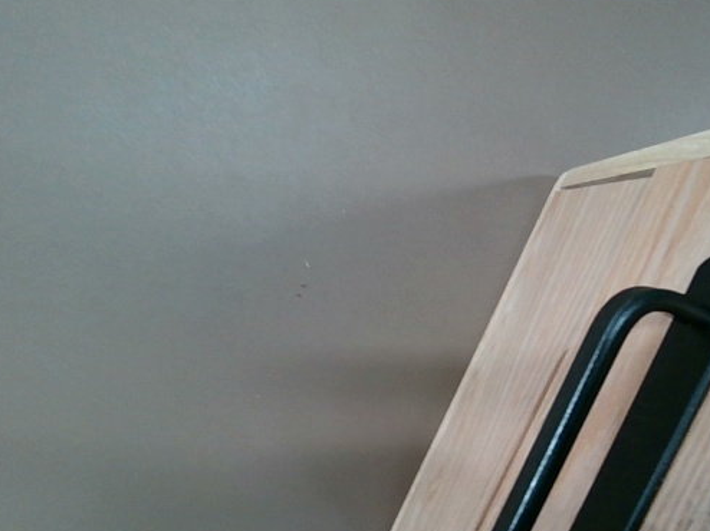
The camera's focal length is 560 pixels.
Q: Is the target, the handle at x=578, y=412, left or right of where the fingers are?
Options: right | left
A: right
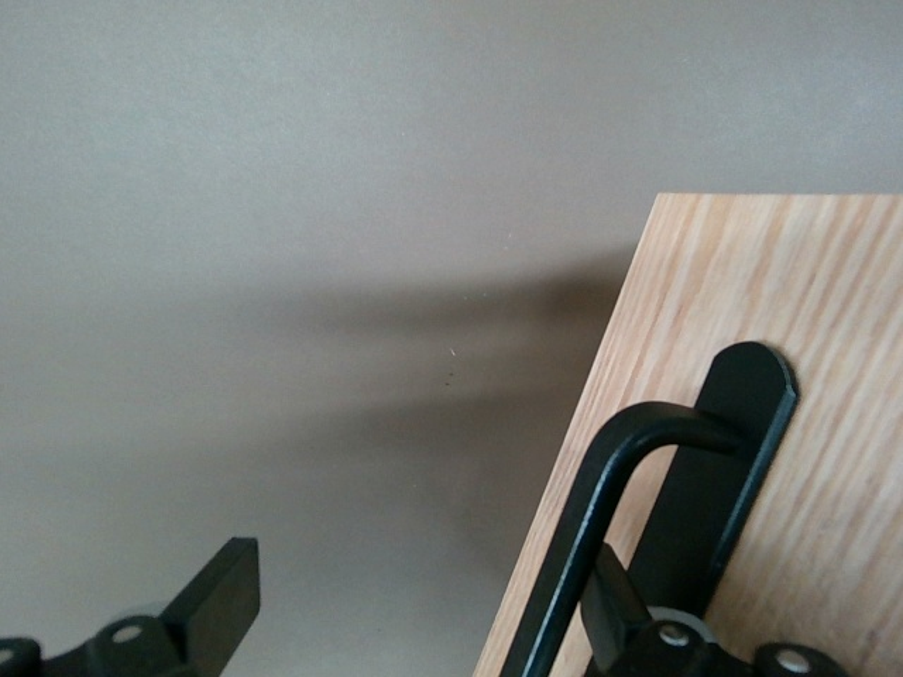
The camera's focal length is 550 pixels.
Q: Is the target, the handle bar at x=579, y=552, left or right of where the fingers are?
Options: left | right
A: right
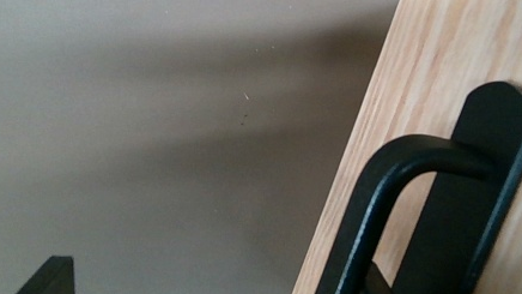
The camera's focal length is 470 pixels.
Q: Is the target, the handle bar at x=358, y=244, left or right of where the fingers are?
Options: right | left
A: right
